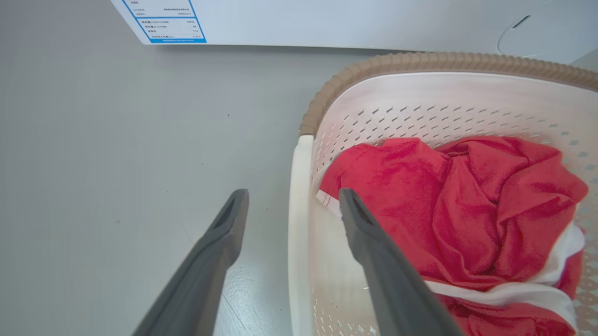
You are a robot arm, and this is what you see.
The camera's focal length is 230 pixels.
> How far does the camera sit from the blue-edged label at pixel x=165, y=20? No need to be exact. Don't use digits.
twenty-two centimetres
> Which is farther from the spot the photo was taken from, the surface at x=214, y=93 or the surface at x=143, y=238?
the surface at x=214, y=93
> Depth reading at the surface at x=376, y=155? No need to be exact. Don't use digits.
twenty-three centimetres
> Range to the surface at x=544, y=246? No need to be exact. Don't use digits.
sixteen centimetres
> Estimate how far the surface at x=548, y=154 lies from the blue-edged label at pixel x=165, y=20 in the physical scene. No need to be exact. Don't use digits.
thirty-eight centimetres
> Tell me how far into the scene the surface at x=548, y=154 sits, measured from the camera. No need to be exact. Don't use digits.
nineteen centimetres
> Please compute the straight-line distance between the surface at x=376, y=155 and the surface at x=326, y=247. No need to be exact. Don't use digits.
eleven centimetres
